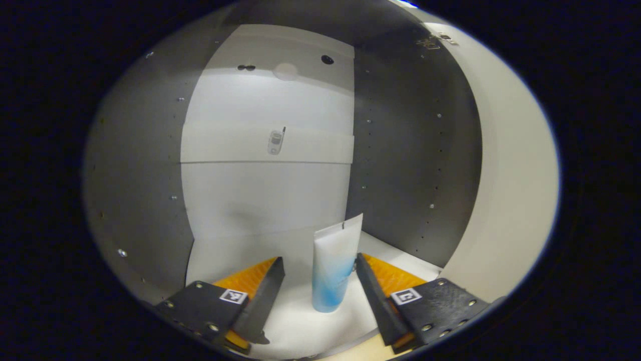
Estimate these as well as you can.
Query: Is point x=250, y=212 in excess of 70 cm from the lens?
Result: No
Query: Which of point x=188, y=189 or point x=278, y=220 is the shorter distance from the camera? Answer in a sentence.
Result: Point x=188, y=189 is nearer.
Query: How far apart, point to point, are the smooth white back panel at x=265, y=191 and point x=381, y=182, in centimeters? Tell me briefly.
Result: About 23.0 cm apart.
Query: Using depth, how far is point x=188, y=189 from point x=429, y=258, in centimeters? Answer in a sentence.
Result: That's roughly 45.0 cm.
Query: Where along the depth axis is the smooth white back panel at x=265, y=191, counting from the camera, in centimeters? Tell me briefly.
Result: Around 30.6 cm.
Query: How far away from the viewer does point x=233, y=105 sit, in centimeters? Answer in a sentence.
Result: Its depth is about 24.9 cm.
